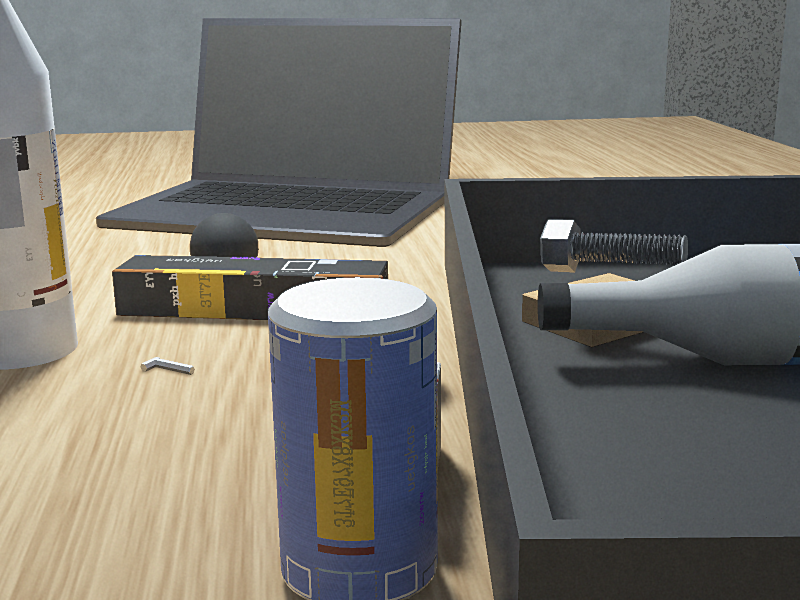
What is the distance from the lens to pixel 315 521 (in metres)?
0.405

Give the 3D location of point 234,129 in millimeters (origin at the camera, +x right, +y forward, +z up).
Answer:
(-195, 1234, 201)

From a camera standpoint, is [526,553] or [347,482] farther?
[347,482]

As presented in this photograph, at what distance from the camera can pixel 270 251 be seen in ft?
3.171

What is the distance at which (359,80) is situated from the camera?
3.902 ft

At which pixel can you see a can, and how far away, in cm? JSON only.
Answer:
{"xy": [355, 438], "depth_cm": 39.1}

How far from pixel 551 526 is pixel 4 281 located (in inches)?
17.95

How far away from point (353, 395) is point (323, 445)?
0.024m

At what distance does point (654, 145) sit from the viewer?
153.0 cm

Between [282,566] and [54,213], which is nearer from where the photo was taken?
[282,566]

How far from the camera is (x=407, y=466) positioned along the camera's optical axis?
15.84 inches

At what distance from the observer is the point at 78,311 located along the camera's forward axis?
0.799 m

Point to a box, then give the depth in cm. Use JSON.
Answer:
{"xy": [222, 283], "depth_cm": 76.8}

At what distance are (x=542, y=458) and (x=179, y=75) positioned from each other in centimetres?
324.9

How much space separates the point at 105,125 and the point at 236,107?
2.470 meters

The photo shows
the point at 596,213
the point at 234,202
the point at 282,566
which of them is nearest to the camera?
the point at 282,566

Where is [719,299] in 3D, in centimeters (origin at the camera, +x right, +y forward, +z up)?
(19.2, 62.8, 0.0)

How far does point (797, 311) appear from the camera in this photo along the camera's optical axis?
623 millimetres

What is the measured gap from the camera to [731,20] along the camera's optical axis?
206.4 cm
